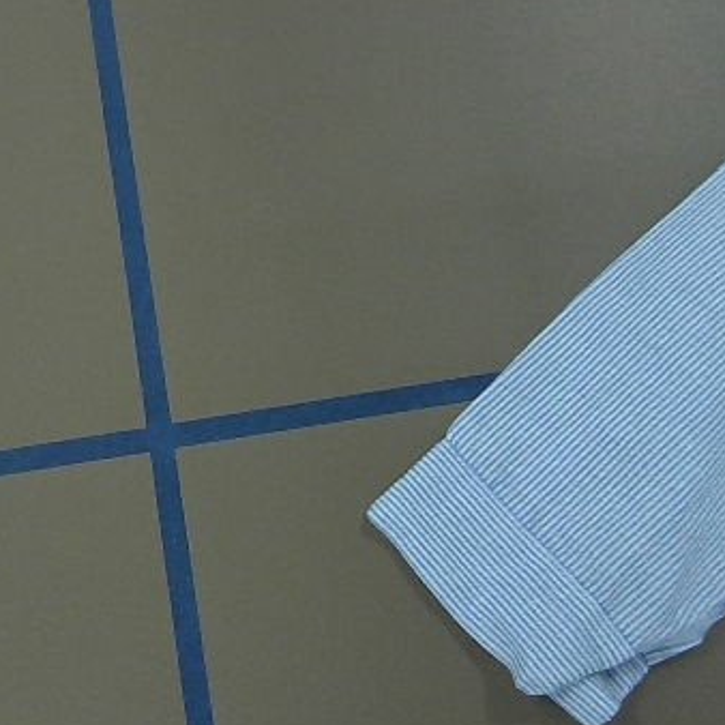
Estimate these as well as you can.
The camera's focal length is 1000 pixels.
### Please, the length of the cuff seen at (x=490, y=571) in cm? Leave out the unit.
11.5

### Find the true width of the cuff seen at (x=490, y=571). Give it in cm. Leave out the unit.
4.3

